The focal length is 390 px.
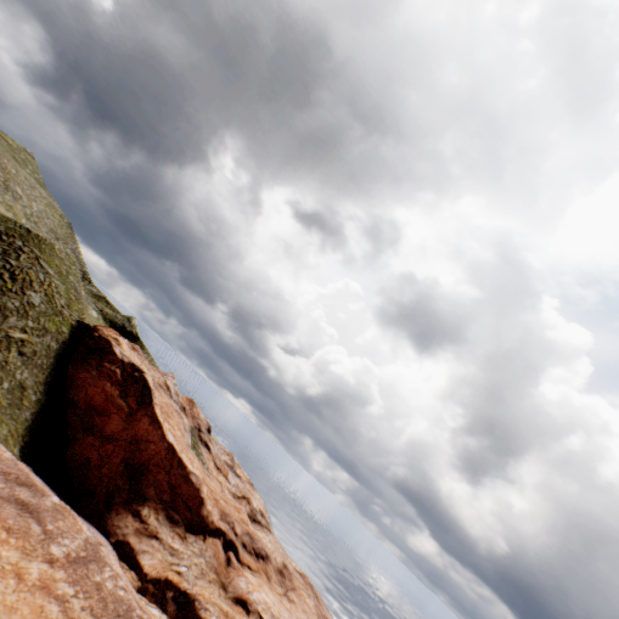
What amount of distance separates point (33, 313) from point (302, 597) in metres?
40.9

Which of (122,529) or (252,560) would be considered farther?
(252,560)

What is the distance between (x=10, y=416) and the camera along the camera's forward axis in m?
30.3

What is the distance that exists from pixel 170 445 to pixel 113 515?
23.0 ft

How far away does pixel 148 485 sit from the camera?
36607 mm

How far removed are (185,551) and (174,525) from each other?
257 centimetres

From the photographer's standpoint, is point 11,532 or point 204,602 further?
point 204,602

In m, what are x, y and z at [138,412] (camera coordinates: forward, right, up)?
(37.83, -16.51, -9.86)

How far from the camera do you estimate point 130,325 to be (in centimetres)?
6299

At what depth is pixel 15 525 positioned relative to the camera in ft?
66.7

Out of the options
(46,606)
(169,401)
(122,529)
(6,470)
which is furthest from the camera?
(169,401)

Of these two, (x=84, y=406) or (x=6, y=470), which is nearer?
(x=6, y=470)

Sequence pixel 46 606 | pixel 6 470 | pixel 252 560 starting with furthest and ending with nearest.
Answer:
pixel 252 560
pixel 6 470
pixel 46 606

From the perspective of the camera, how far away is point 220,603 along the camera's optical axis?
33187 mm

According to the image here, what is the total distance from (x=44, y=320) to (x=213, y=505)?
80.8ft

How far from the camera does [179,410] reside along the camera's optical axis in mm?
51533

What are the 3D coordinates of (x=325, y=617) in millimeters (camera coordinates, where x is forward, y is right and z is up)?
(45887, 1739, -35043)

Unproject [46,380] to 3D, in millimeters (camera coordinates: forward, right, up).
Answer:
(35168, -23551, -6254)

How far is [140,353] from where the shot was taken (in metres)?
49.4

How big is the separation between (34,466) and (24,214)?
4676cm

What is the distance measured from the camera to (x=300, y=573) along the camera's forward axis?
48.0m

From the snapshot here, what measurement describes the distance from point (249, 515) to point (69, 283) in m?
37.2

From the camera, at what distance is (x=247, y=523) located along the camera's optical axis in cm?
4497
